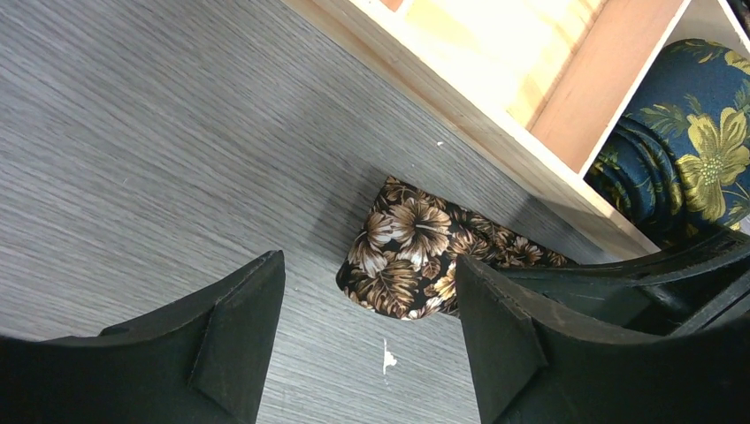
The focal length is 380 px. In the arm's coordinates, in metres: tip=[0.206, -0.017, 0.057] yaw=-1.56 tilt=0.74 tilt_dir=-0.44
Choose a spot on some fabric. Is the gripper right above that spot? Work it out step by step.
Fabric: at (397, 273)
Going straight down, the gripper lands at: (335, 230)
Error right in the picture ≈ 0.018 m
Error up in the picture ≈ -0.012 m
Picture right, in the arm's axes = (cos(yaw), sin(yaw)) = (cos(-1.56), sin(-1.56)) = (0.011, -1.000)
Picture up, in the arm's axes = (-sin(yaw), cos(yaw)) = (1.000, 0.011)
Move = error right · picture right + error up · picture up = 0.018 · (0.011, -1.000) + (-0.012) · (1.000, 0.011) = (-0.012, -0.018) m
New position = tip + move = (0.206, -0.017) + (-0.012, -0.018) = (0.194, -0.035) m
Distance to move = √((-0.012)² + (-0.018)²) = 0.022 m
Lined up (within 0.02 m)? 0.022 ≥ 0.02, so no
